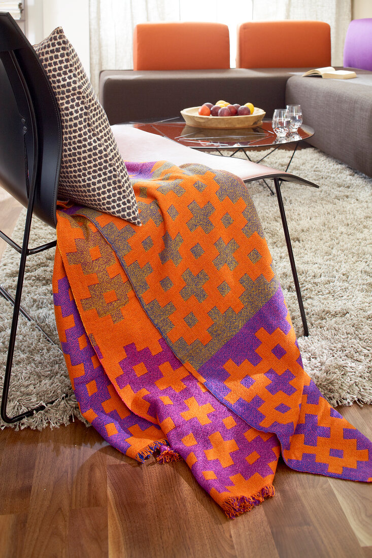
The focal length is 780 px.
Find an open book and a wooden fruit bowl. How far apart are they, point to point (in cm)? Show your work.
Open book: pixel (331, 73), depth ≈ 419.1 cm
Wooden fruit bowl: pixel (222, 120), depth ≈ 310.9 cm
Gap in the image plane ≈ 79.0 cm
Depth gap = 419.1 - 310.9 = 108.2 cm
Distance = √(gap in the image plane² + depth gap²) = √(79.0² + 108.2²) = 134.0 cm
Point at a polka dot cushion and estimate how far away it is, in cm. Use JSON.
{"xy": [86, 136], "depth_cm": 190.0}
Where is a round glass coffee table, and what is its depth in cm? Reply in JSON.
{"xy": [226, 137], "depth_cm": 299.6}
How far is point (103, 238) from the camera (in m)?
1.99
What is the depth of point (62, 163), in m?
1.93
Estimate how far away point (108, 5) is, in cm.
552.2
